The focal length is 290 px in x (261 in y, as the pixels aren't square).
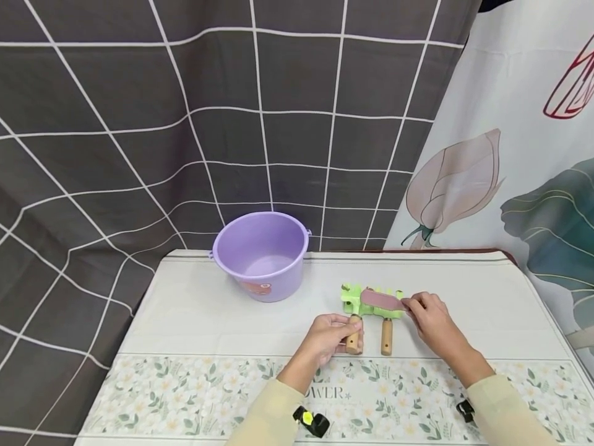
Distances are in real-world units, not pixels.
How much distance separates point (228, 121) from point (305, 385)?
0.51m

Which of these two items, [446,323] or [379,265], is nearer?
[446,323]

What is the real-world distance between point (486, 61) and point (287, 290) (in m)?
0.62

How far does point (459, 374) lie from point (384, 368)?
0.17 m

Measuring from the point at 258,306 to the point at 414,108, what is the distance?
0.59m

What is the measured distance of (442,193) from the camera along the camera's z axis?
63.0cm

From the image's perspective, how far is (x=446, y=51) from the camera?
0.41 m

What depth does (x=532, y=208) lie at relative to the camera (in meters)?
0.66

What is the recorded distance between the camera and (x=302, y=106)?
0.49 meters

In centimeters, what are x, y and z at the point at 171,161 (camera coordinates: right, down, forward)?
(-22.5, -12.2, 55.1)

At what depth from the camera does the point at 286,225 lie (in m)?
0.67

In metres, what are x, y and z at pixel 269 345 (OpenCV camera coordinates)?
(-0.061, 0.303, 0.655)

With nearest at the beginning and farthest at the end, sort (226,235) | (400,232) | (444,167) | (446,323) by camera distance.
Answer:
1. (446,323)
2. (444,167)
3. (226,235)
4. (400,232)

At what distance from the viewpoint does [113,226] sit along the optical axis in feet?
2.04

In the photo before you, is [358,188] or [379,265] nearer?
[358,188]

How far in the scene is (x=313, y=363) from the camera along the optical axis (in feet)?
1.60

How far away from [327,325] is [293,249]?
0.650 feet

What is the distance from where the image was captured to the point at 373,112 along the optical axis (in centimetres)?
49.8

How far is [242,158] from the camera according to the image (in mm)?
593

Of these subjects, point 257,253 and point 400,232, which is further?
point 400,232

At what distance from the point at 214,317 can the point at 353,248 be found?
40.1 centimetres

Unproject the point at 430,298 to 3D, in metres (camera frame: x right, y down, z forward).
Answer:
(0.261, 0.163, 0.544)

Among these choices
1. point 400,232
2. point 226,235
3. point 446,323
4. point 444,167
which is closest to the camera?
point 446,323
